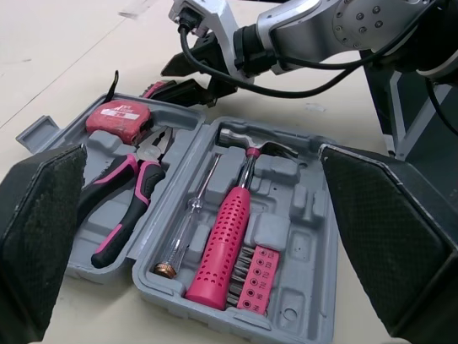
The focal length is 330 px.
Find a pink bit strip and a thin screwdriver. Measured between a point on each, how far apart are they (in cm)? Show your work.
Pink bit strip: pixel (250, 273), depth ≈ 20.3 cm
Thin screwdriver: pixel (189, 221), depth ≈ 23.8 cm
Offset across the image ≈ 4.7 cm
Depth offset = 23.8 − 20.3 = 3.5 cm
Distance = √(offset across the image² + depth offset²) = √(4.7² + 3.5²) = 5.9 cm
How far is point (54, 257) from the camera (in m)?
0.07
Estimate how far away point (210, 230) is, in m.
0.24
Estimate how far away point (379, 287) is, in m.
0.07
